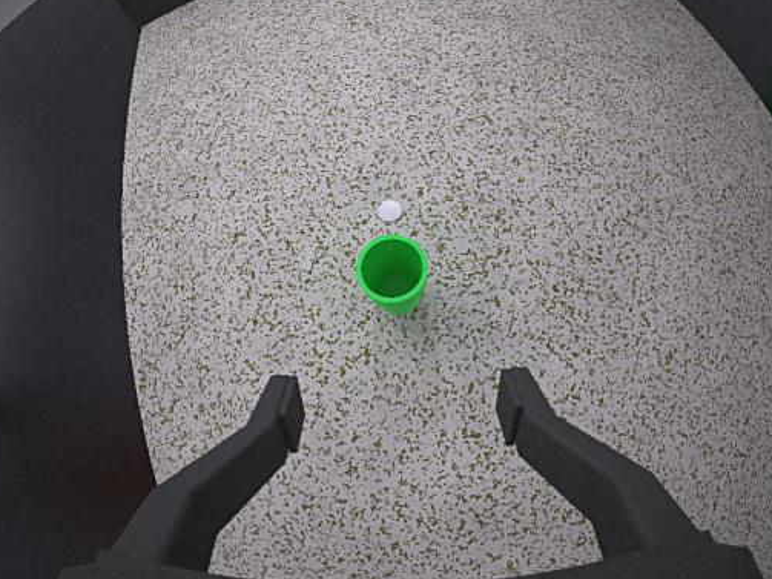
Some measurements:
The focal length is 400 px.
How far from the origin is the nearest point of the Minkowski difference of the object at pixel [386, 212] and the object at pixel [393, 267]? 0.054 m.
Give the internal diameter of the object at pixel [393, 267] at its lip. 0.048 m.
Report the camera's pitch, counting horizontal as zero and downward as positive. 73°.
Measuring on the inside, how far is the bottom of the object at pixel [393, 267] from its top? 0.070 m.
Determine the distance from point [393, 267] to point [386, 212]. 0.068 m.
